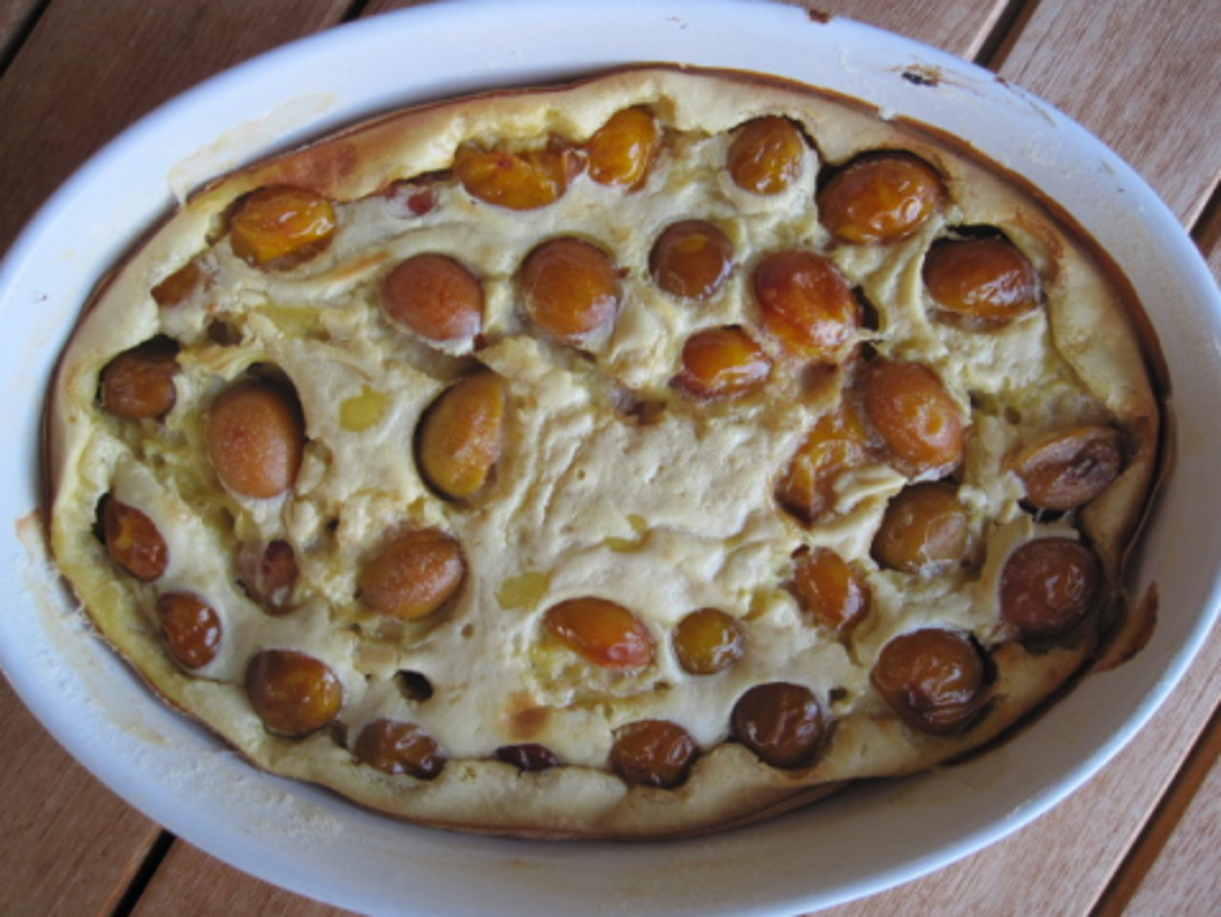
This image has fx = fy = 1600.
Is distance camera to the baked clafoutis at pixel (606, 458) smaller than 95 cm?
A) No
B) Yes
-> B
